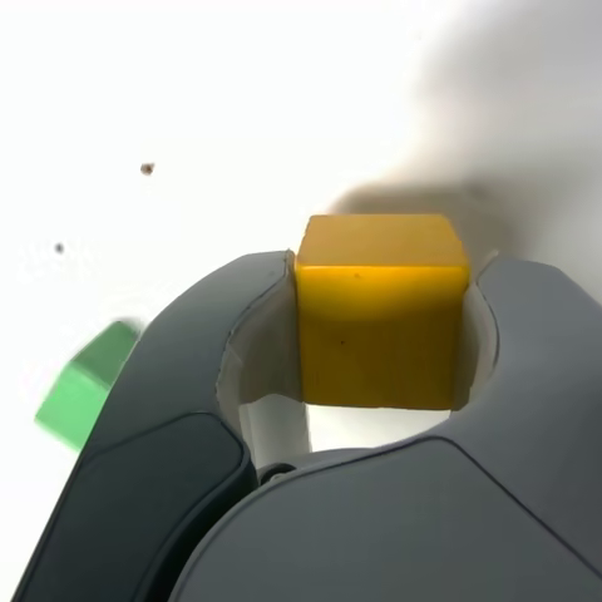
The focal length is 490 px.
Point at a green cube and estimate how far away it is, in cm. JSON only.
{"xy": [85, 388], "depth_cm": 19.2}
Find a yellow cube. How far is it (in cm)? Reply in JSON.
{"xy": [381, 307], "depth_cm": 10.9}
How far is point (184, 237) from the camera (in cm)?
20.1
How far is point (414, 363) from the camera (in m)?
0.113
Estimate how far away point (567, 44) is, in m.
0.153
